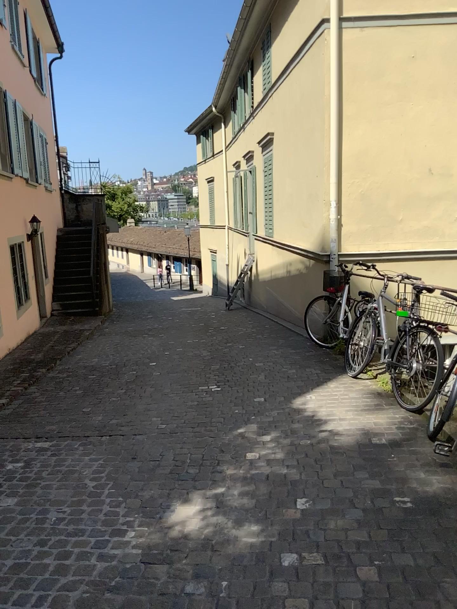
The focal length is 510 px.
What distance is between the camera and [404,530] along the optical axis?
244cm

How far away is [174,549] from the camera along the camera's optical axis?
7.85 ft

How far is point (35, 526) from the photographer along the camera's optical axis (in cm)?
268

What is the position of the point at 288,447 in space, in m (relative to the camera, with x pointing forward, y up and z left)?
(3.52, -1.00, -0.41)

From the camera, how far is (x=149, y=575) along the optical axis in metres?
2.21

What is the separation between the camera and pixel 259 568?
2.22 m

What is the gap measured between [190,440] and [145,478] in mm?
655

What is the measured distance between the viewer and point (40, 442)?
3920 mm

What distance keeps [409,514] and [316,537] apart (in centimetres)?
53

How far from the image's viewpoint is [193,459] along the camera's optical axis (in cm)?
342

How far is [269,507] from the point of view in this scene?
274 centimetres

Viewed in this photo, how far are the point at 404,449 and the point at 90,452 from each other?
218cm

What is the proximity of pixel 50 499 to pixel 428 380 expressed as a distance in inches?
125

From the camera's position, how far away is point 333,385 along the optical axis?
16.3 ft

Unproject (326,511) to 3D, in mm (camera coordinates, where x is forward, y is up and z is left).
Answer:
(2650, -1092, -505)

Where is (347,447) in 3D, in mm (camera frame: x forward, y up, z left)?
(3445, -982, -802)
